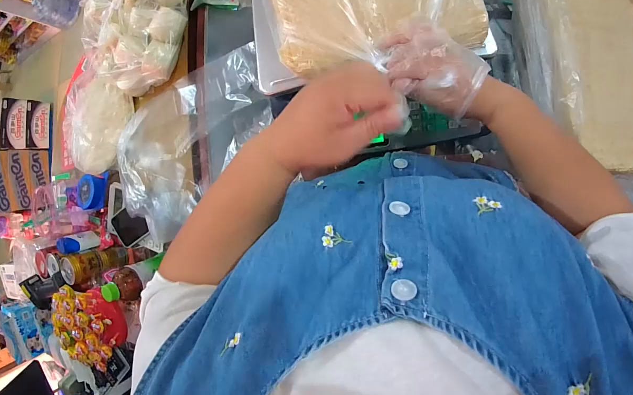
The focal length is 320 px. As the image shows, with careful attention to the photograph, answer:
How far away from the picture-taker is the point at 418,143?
485 millimetres

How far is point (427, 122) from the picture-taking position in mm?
458

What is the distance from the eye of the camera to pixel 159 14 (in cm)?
48.7

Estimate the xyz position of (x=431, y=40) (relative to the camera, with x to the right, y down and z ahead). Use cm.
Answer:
(12.2, -16.9, 30.1)

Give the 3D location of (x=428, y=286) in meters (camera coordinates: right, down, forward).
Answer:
(0.075, 0.060, 0.202)

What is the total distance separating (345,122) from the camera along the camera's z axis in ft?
0.842

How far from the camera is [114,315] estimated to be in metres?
0.474

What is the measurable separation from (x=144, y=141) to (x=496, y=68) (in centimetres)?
73.6

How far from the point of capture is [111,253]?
63.0 cm

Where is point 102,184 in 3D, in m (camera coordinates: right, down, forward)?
(-0.475, -0.027, 0.605)

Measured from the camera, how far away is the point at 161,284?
30.5 centimetres

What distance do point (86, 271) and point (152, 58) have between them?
451 millimetres

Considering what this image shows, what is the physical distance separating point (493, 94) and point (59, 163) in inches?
41.15

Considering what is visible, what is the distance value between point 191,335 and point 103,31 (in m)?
0.597

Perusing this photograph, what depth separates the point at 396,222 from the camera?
0.249 meters

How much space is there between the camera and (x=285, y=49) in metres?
0.394

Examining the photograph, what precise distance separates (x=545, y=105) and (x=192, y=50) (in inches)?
25.88
